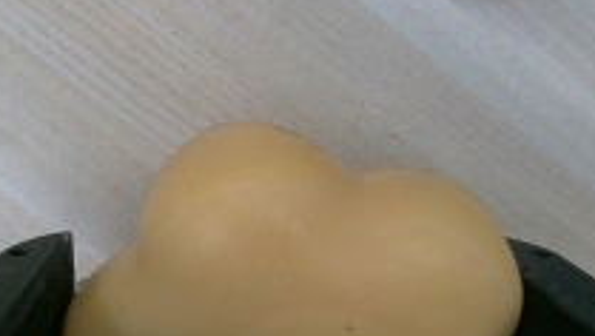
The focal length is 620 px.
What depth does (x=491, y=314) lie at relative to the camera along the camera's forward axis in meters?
0.08

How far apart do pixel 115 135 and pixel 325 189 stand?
0.08 metres

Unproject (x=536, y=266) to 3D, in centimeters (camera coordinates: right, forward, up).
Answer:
(3.3, 8.9, -1.4)

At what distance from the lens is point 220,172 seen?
73 mm

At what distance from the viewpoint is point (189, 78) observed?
0.461 feet

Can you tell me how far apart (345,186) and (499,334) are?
27 mm

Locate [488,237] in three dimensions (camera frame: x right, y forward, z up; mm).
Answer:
(24, 81, -9)

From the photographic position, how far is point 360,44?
5.68 inches

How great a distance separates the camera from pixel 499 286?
3.14 inches

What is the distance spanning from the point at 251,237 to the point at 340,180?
0.01m

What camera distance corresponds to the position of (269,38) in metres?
0.14

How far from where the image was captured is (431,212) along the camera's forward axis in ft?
0.26

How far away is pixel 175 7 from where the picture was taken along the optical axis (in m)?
0.14

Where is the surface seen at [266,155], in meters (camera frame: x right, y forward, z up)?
(-0.004, 0.076, 0.001)

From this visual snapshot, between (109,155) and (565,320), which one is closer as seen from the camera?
(565,320)

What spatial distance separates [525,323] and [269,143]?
4.2 cm

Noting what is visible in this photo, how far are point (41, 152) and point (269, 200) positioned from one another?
0.09 meters

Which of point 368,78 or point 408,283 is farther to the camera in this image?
point 368,78

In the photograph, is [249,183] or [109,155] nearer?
[249,183]

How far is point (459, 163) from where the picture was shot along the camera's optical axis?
0.15 metres
